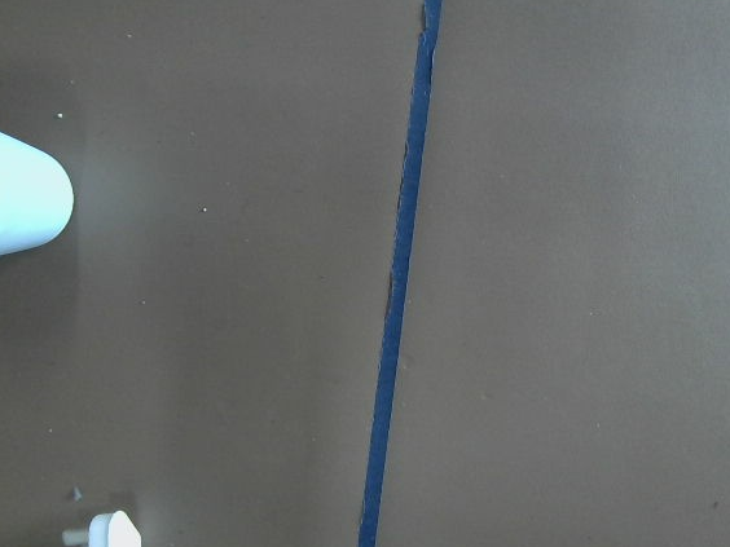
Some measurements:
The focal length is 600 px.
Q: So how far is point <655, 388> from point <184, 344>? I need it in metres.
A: Around 0.270 m, point to point.
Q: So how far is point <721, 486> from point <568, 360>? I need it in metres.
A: Around 0.112 m, point to point.
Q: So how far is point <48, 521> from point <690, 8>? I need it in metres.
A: Around 0.471 m, point to point.
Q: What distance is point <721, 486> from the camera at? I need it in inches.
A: It's about 13.0 in away.
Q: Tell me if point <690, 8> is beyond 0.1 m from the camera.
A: Yes.
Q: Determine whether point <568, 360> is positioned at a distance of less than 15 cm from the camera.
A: No.
